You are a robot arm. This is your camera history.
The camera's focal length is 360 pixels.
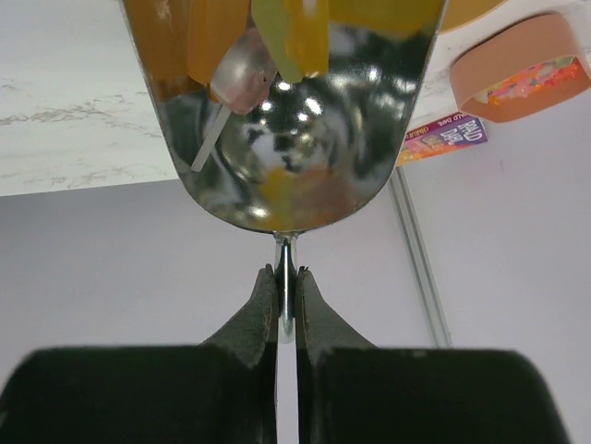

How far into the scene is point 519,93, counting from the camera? About 43.2 cm.
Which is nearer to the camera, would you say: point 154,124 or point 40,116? Point 40,116.
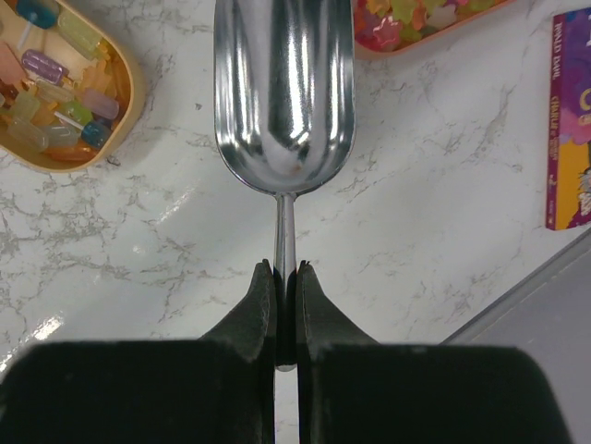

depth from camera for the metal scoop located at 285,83 About 13.0 cm.
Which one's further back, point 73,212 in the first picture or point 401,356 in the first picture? Point 73,212 in the first picture.
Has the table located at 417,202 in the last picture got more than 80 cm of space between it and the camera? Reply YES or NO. NO.
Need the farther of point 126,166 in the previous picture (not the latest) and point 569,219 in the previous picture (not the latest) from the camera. Point 569,219 in the previous picture (not the latest).
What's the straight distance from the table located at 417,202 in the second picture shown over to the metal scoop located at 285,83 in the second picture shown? About 24.3 cm.
